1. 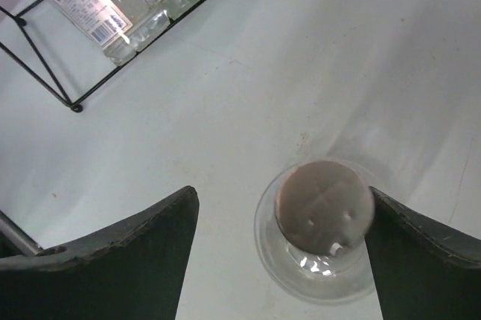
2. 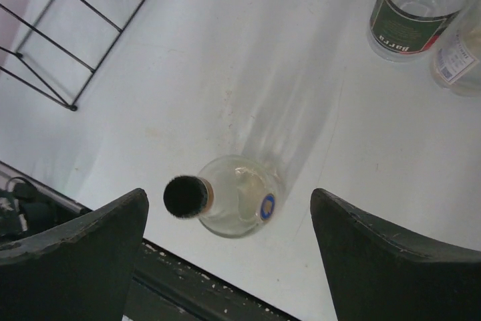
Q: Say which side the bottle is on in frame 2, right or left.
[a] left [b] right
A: b
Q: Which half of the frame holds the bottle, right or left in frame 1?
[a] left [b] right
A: a
